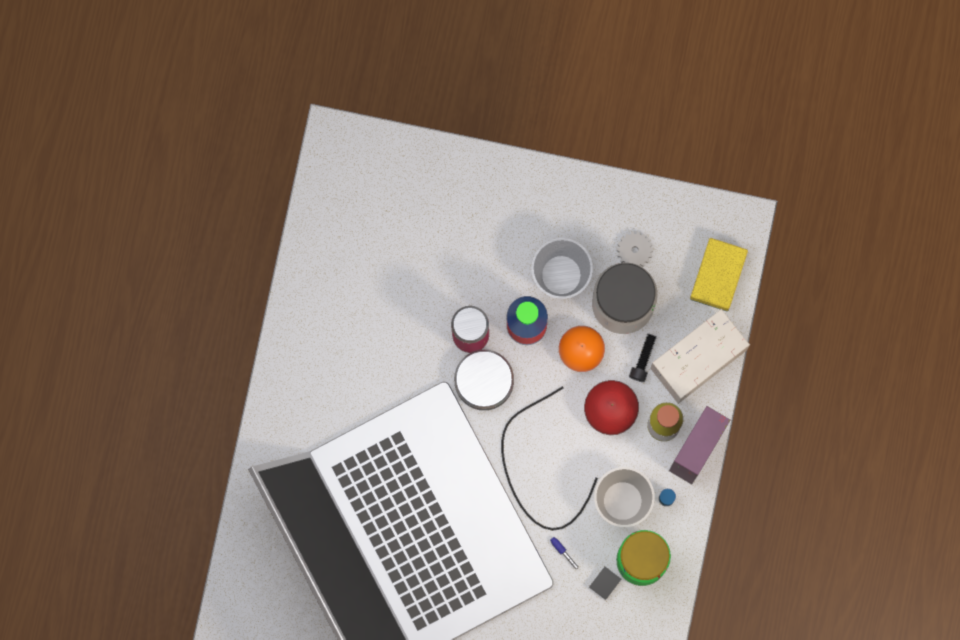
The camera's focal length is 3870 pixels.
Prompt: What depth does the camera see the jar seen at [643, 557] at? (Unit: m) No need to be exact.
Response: 5.4 metres

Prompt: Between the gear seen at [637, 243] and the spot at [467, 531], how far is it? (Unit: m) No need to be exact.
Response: 0.5 metres

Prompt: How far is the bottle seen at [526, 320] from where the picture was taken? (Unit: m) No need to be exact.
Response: 5.4 metres

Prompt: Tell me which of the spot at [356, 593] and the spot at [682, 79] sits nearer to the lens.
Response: The spot at [356, 593]

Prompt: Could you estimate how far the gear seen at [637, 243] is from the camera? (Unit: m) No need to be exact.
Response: 5.5 metres

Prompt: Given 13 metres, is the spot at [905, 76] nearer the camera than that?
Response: Yes

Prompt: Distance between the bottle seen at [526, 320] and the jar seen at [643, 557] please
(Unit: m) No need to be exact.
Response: 0.4 metres

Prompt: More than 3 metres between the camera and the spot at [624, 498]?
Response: Yes

